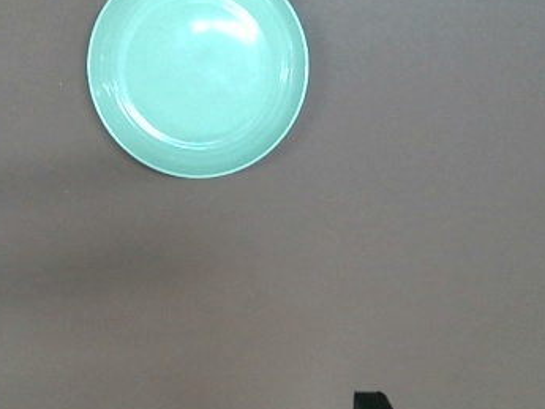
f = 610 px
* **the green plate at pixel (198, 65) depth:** 56cm.
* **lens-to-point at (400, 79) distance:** 58cm.
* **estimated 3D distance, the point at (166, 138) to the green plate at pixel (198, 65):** 7cm.
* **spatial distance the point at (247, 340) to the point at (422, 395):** 19cm.
